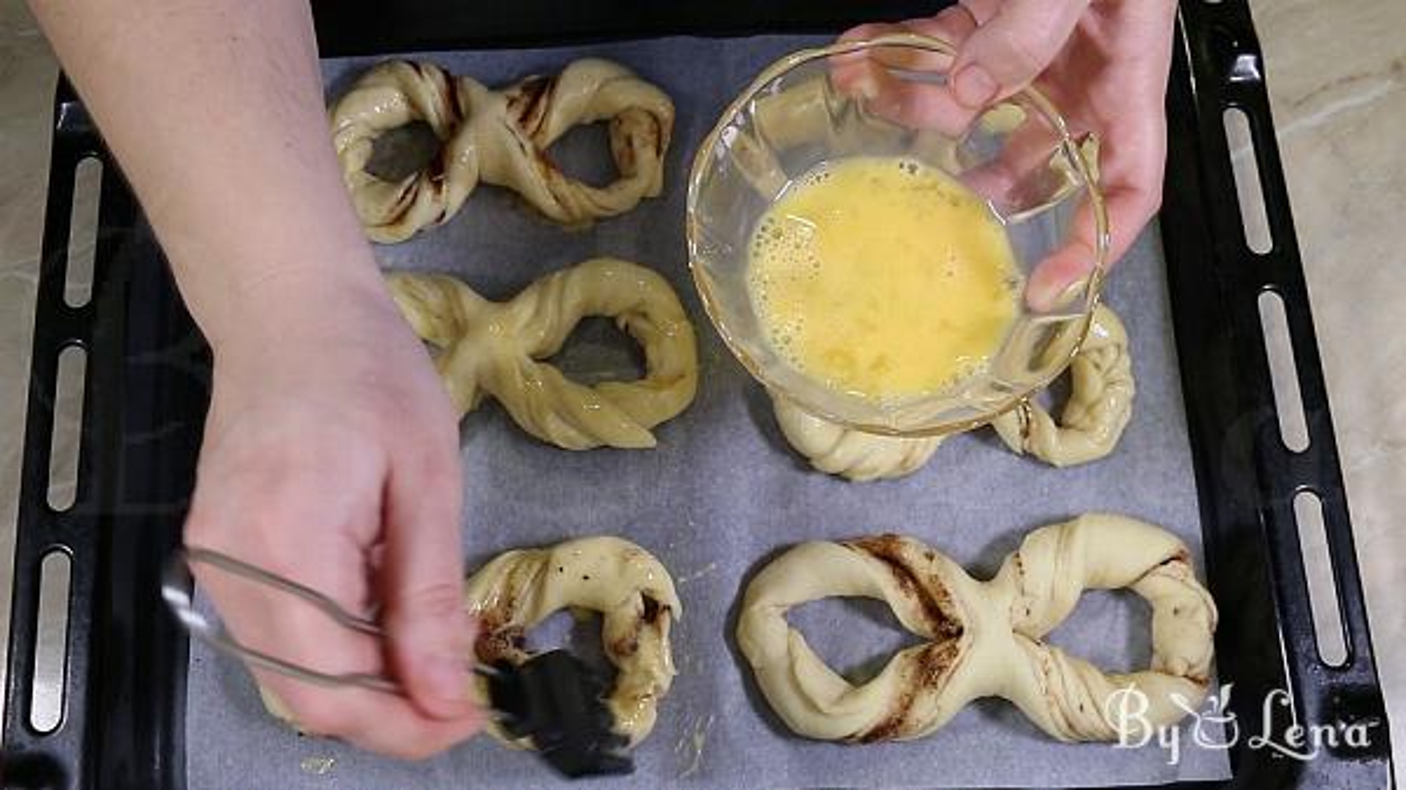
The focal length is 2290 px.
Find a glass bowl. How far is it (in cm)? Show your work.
Position in the image: (898, 127)
Endpoints: (715, 127), (1095, 301)
Size in pixels = √((1095 − 715)² + (301 − 127)²) = 418 px
True size ≈ 12.1 cm
Distance = focal length × true size ÷ size in pixels = 2290 × 12.1 ÷ 418 = 66.3 cm
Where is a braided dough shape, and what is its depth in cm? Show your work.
Position in the image: (978, 631)
Endpoints: (739, 645), (1212, 617)
Size in pixels = √((1212 − 739)² + (645 − 617)²) = 474 px
True size ≈ 13.9 cm
Distance = focal length × true size ÷ size in pixels = 2290 × 13.9 ÷ 474 = 67.2 cm
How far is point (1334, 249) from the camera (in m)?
0.748
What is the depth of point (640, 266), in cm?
72.2
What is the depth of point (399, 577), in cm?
49.5
